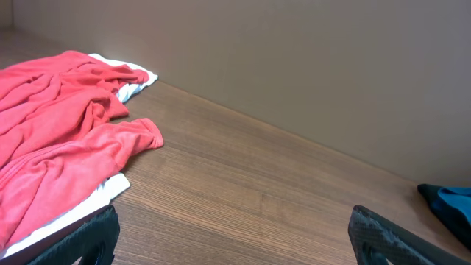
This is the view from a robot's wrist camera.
[request] How should I move, left or right, to get my gripper in line with the red garment at pixel (51, 177)?
[A] left
[B] right
[reply] A
[request] How far in front of the tool tip does the red garment at pixel (51, 177) sit along the tool axis, ignoring sideways offset?
[A] 27.5cm
[B] 13.5cm
[C] 6.7cm
[reply] B
